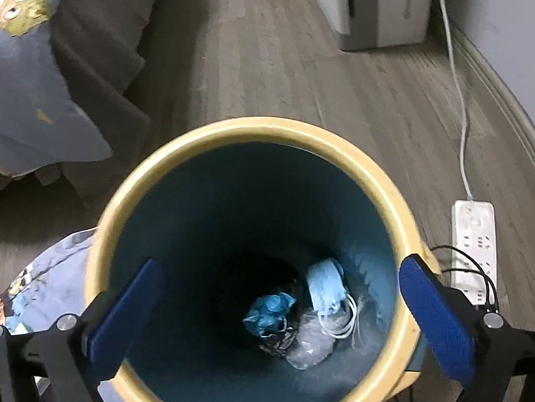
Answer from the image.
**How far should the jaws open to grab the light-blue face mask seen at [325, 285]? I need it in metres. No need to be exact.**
0.05 metres

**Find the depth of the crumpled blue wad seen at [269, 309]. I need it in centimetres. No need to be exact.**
35 centimetres

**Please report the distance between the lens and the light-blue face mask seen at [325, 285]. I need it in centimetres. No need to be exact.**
38 centimetres

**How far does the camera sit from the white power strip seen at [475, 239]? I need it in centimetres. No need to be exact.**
38 centimetres

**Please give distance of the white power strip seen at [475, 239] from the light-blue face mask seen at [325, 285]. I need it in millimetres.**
245 millimetres

